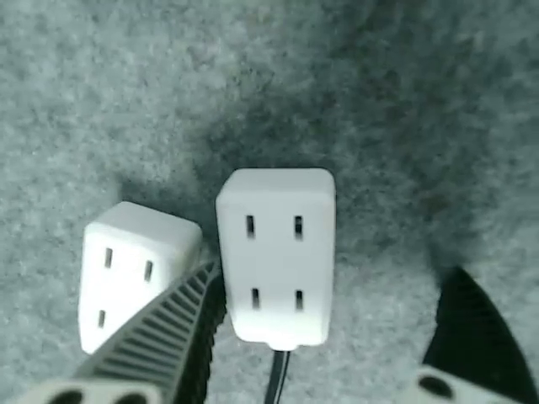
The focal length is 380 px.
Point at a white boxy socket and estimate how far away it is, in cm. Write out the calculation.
Position in the image: (276, 252)
Edge pixels: (225, 286), (333, 286)
Size in pixels = 333 − 225 = 108 px
Actual size ≈ 3.3 cm
Depth = focal length × actual size / size in pixels = 380 × 3.3 / 108 = 11.6 cm
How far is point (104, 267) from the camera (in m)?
0.127
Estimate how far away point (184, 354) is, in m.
0.085
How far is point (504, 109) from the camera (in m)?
0.105
